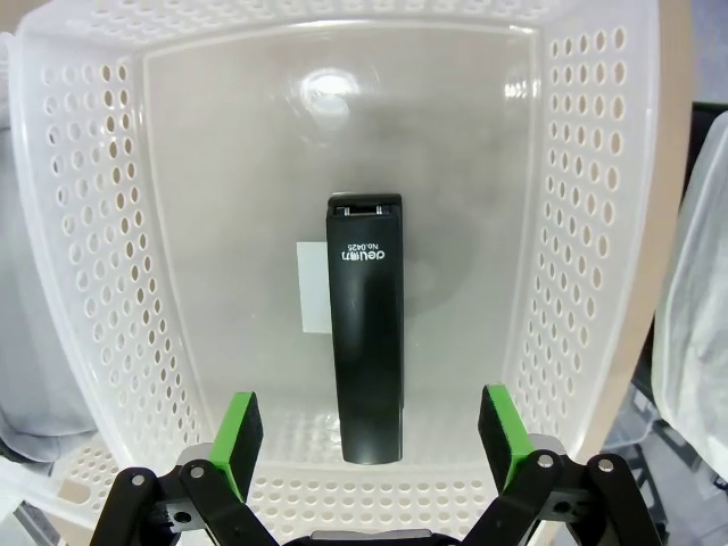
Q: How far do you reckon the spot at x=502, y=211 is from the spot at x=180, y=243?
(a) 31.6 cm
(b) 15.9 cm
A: b
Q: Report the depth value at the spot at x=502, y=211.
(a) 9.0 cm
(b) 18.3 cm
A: b
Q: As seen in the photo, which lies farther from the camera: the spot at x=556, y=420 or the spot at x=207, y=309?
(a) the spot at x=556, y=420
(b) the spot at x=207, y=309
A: b
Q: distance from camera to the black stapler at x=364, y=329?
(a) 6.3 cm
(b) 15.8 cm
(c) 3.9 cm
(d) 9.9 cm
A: b
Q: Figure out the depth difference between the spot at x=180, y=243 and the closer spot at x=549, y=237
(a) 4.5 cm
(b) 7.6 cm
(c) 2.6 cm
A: c
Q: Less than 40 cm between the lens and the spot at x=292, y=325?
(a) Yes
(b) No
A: a
